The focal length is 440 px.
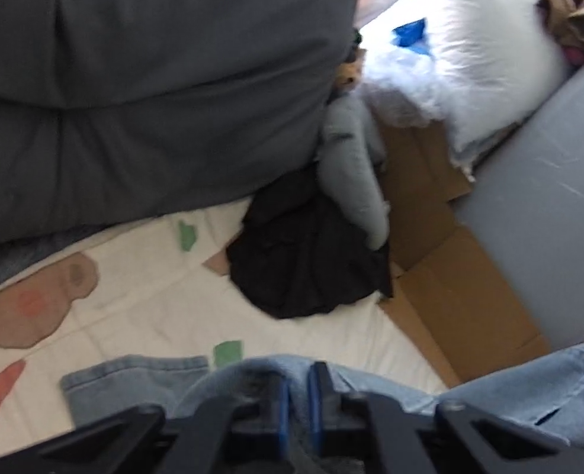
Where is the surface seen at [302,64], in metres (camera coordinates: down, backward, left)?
(-0.243, -0.582, -0.014)

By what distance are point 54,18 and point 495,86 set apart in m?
0.727

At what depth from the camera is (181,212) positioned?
66.2 cm

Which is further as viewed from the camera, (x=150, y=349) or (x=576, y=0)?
(x=576, y=0)

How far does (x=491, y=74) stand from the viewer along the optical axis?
2.374 ft

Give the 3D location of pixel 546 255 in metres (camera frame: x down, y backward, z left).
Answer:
(0.029, -0.787, -0.523)

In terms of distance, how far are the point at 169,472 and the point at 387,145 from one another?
2.984 feet

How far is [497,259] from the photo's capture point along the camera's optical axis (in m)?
0.850

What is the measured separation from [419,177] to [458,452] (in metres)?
0.868

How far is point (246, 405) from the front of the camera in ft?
0.321

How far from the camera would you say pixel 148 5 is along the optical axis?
15.40 inches

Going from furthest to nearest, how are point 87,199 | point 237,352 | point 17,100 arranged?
point 237,352 → point 87,199 → point 17,100

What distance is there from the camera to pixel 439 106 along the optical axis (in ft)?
2.610

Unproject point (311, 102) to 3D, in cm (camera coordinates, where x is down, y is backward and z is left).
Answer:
(-21.0, -65.8, -2.9)

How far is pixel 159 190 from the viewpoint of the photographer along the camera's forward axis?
0.574 meters

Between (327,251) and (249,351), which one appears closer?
(249,351)

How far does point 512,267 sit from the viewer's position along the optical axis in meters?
0.834

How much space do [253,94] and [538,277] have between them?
668mm

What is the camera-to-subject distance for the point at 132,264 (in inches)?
22.19

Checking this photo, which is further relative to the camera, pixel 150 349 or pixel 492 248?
pixel 492 248

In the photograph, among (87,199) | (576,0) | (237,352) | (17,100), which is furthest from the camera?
(576,0)

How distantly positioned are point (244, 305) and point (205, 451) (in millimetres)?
566

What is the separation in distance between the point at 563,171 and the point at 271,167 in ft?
1.904
